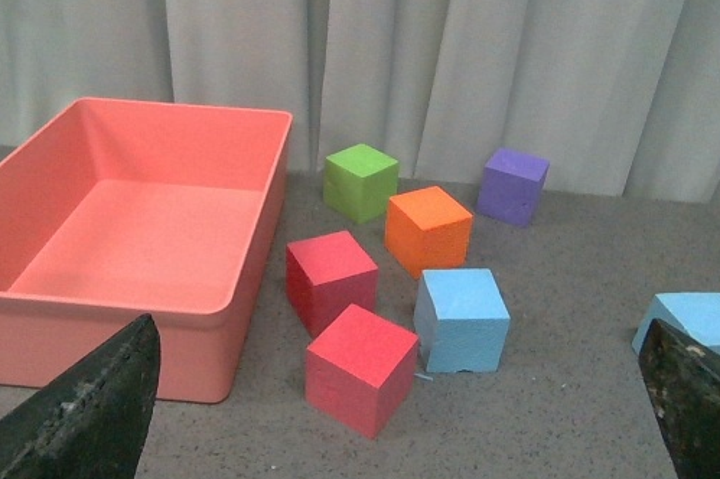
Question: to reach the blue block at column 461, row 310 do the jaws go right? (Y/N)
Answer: Y

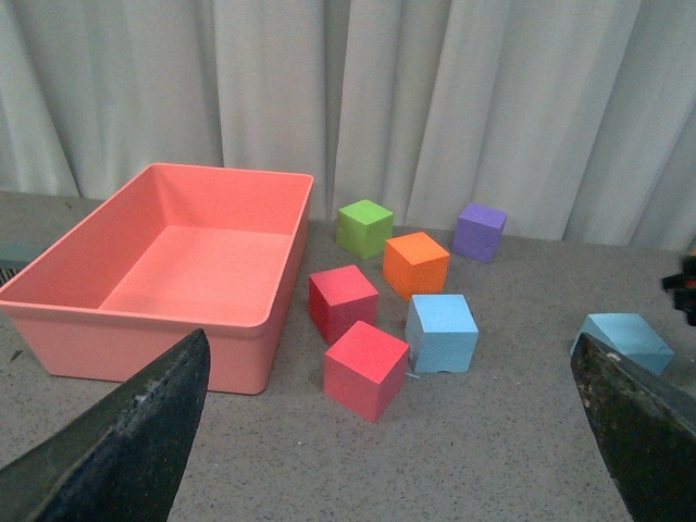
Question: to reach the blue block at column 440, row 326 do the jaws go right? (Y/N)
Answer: Y

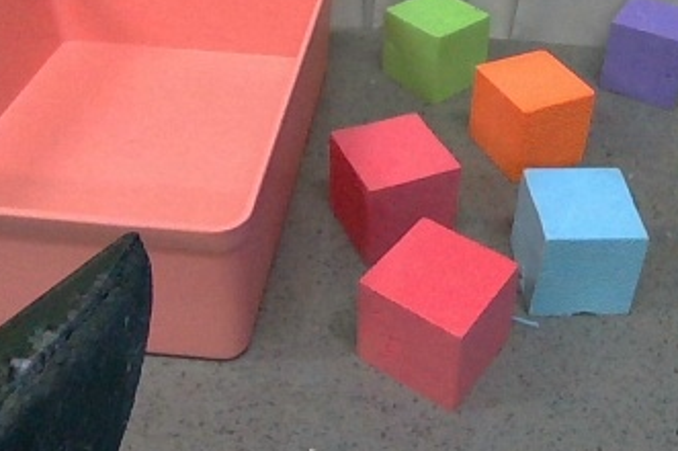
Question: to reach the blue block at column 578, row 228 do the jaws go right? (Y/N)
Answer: Y

